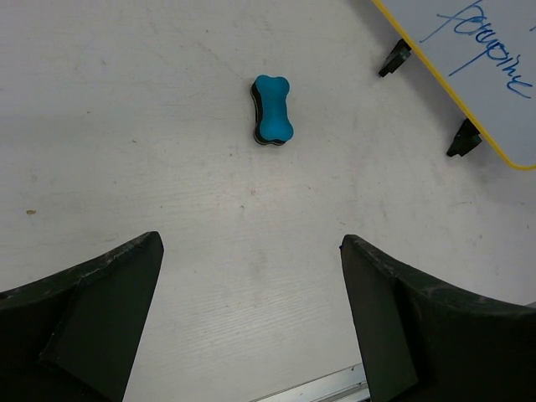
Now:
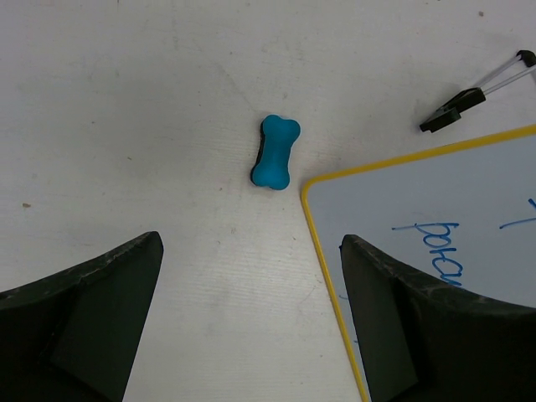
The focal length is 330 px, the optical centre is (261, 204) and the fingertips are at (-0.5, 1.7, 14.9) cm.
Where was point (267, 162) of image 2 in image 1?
[269, 117]
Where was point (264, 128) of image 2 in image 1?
[257, 87]
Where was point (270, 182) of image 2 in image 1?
[277, 135]
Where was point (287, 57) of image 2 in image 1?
[256, 29]
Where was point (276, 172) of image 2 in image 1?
[280, 125]
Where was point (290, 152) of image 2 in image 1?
[286, 105]
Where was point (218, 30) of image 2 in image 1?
[190, 12]
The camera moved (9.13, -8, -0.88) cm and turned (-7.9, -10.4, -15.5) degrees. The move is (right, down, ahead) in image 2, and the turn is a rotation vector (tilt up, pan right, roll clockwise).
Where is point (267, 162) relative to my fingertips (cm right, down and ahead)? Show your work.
Same point in image 1: (269, 117)
Lens distortion: small
Without the rotation = (269, 117) rotated by (7.9, 10.4, 15.5) degrees = (363, 78)
Parallax in x = 363 − 267 = 96 px
Pixels from centre = 363 − 261 = 102 px
Depth = (focal length × move right − pixels from centre × move ahead) / parallax = (330 × 9.13 − 102 × (-0.88)) / 96 = (3012.9 − (-89.76)) / 96 = 3102.66 / 96 = 32.3 cm
Right of the camera = (x − centre x) × depth / focal length = (267 − 261) × 32.3 / 330 = 0.6 cm
Down from the camera = (y − centre y) × depth / focal length = (162 − 204) × 32.3 / 330 = -4.1 cm
From the fingertips = (right, down, depth) − fingertips = (0.6, -4.1, 32.3) − (-0.5, 1.7, 14.9) = (1.1, -5.8, 17.4) cm
Between the fingers? no
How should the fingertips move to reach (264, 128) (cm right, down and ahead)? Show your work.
Same point in image 1: (257, 87)
Lens distortion: small
Without the rotation = (257, 87) rotated by (7.9, 10.4, 15.5) degrees = (359, 42)
Parallax in x = 359 − 264 = 95 px
Pixels from centre = 359 − 261 = 98 px
Depth = (focal length × move right − pixels from centre × move ahead) / parallax = (330 × 9.13 − 98 × (-0.88)) / 95 = (3012.9 − (-86.24)) / 95 = 3099.14 / 95 = 32.6 cm
Right of the camera = (x − centre x) × depth / focal length = (264 − 261) × 32.6 / 330 = 0.3 cm
Down from the camera = (y − centre y) × depth / focal length = (128 − 204) × 32.6 / 330 = -7.5 cm
From the fingertips = (right, down, depth) − fingertips = (0.3, -7.5, 32.6) − (-0.5, 1.7, 14.9) = (0.8, -9.2, 17.7) cm
Between the fingers? no
